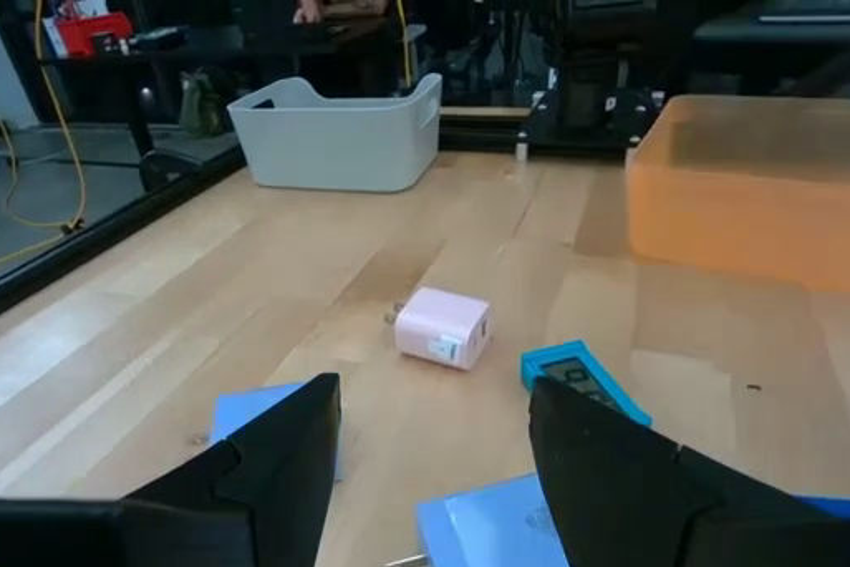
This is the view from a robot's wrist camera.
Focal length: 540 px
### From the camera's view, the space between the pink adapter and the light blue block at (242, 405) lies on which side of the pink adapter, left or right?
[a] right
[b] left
b

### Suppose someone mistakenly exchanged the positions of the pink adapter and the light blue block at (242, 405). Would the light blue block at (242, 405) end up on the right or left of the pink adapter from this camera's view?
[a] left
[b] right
b

